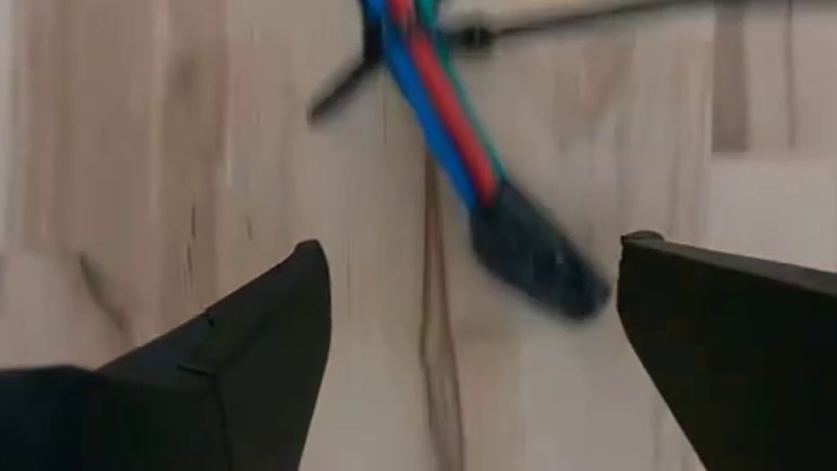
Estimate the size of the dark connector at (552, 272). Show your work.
Real size ≈ 3.9 cm
Edge pixels: (478, 206), (597, 312)
Size in pixels = √((597 − 478)² + (312 − 206)²) = 159 px
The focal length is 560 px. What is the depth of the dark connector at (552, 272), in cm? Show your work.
Depth = focal length × real size ÷ size in pixels = 560 × 3.9 ÷ 159 = 13.7 cm
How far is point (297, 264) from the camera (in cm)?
9.0
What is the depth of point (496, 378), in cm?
13.7
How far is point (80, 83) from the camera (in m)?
0.14
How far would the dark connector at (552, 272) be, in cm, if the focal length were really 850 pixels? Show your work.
Depth = focal length × real size ÷ size in pixels = 850 × 3.9 ÷ 159 = 20.8 cm
